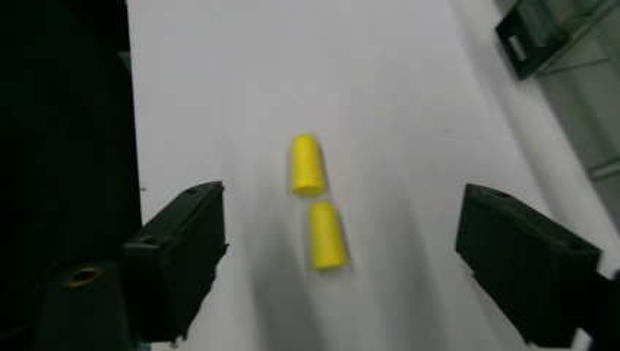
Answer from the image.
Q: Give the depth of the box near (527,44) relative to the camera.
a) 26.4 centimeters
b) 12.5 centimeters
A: b
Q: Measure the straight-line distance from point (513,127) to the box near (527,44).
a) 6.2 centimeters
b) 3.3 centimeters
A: b
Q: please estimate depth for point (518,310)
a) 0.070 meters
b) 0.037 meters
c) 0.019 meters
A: a
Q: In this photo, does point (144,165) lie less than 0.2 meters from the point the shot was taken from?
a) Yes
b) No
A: a
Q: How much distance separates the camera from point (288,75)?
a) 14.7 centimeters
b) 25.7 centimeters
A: a
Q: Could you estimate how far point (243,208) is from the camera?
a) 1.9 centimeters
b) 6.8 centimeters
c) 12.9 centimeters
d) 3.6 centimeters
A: c
